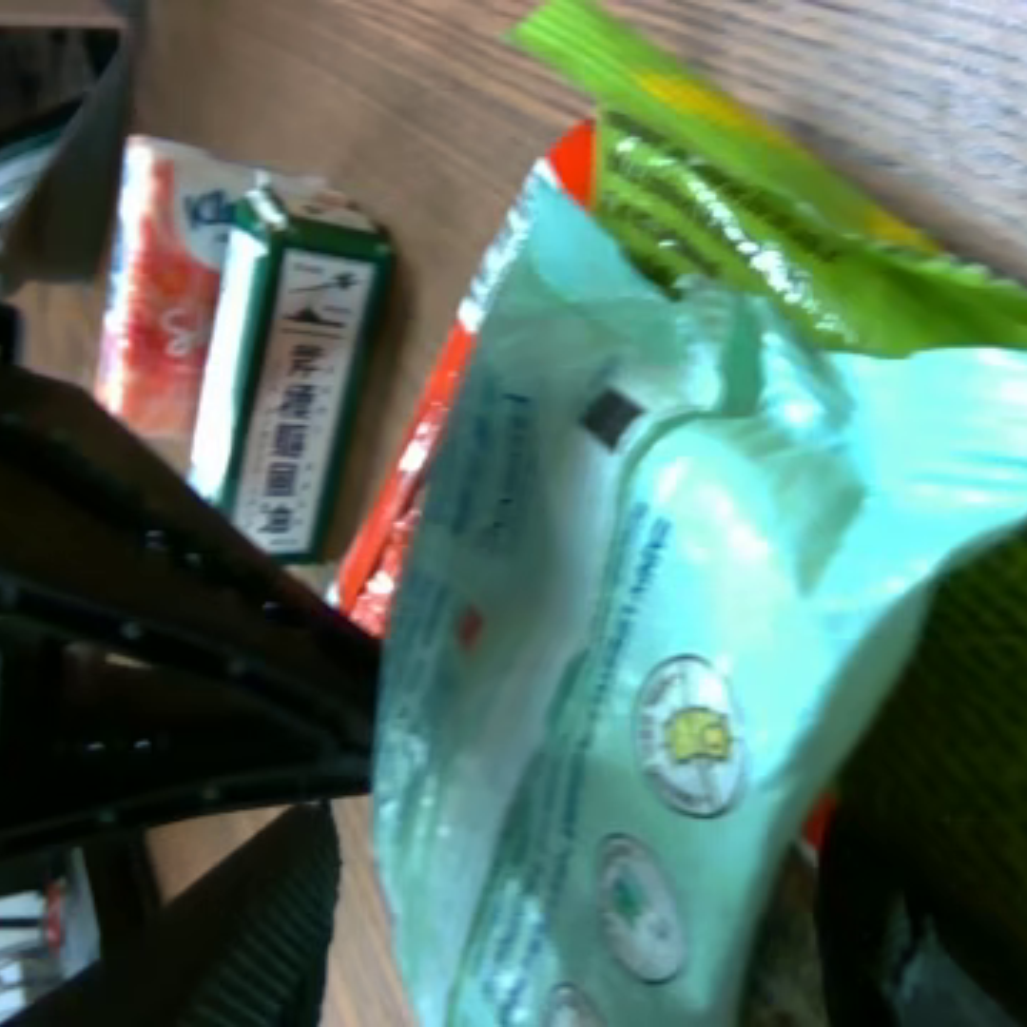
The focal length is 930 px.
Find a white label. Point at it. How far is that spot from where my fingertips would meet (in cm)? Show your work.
Where the fingertips would meet: pixel (574, 851), depth ≈ 9.5 cm
White label: pixel (320, 303), depth ≈ 22.5 cm
Forward = object depth − fingertip depth = 22.5 − 9.5 = 13.0 cm
Right of the fingertips ≈ -6.2 cm
Down from the fingertips ≈ -8.5 cm
Straight-line distance = √(forward² + right² + down²) = √(13.0² + (-6.2)² + (-8.5)²) = 16.7 cm
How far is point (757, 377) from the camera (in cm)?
8.8
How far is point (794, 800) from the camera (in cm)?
7.4
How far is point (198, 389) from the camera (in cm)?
24.2
